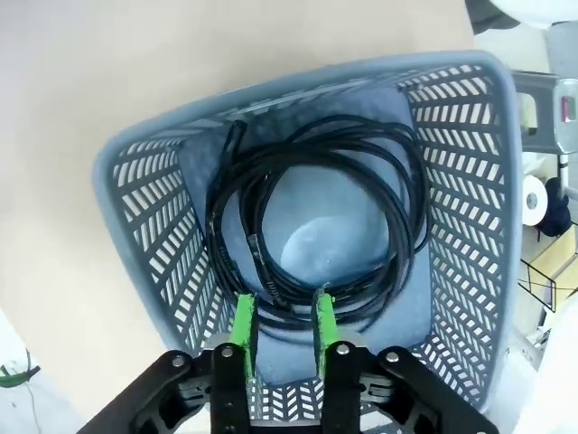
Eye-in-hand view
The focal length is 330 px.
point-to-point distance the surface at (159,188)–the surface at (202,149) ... 66 millimetres.
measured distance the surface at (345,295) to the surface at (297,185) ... 111 millimetres.
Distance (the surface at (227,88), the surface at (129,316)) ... 243 millimetres.
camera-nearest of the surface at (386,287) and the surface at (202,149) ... The surface at (202,149).
